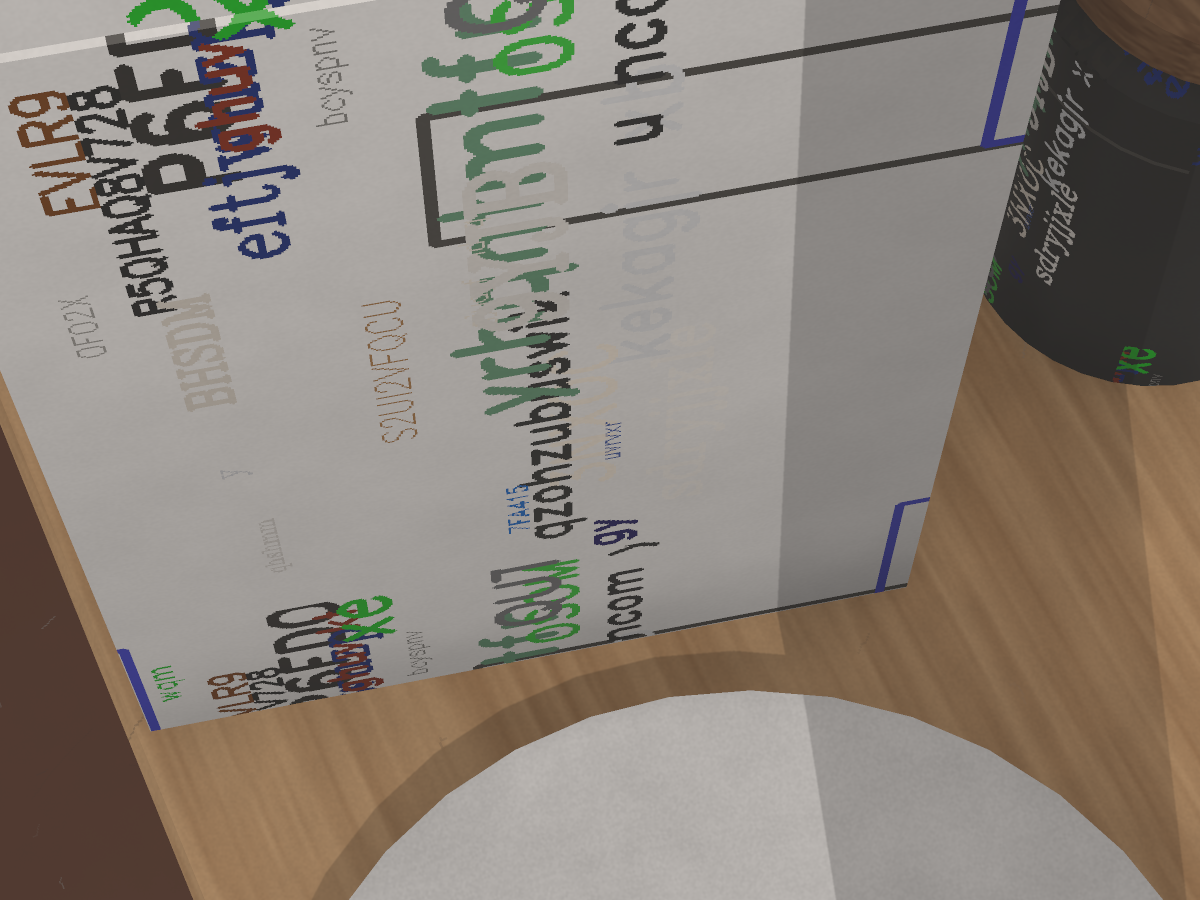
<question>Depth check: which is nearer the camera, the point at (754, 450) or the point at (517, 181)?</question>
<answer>The point at (517, 181) is closer.</answer>
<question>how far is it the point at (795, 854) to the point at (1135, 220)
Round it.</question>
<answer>13 cm or so.</answer>
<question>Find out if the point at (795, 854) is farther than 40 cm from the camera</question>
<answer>yes</answer>
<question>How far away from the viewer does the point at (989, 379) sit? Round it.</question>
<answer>Depth: 56 cm.</answer>
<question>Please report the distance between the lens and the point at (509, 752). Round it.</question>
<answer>It's about 53 cm away.</answer>
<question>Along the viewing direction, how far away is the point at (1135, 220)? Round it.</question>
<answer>It's 50 cm away.</answer>
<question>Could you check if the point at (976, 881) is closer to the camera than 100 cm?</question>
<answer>yes</answer>
